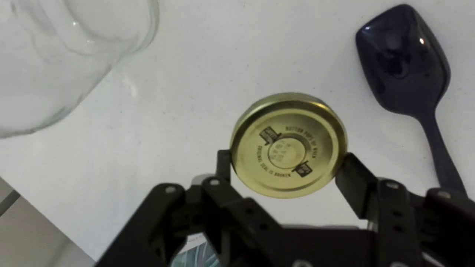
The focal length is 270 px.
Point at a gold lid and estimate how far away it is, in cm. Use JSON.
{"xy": [290, 148], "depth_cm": 15.3}
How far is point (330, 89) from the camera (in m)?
0.24
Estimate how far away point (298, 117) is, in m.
0.14
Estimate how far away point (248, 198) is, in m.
0.10
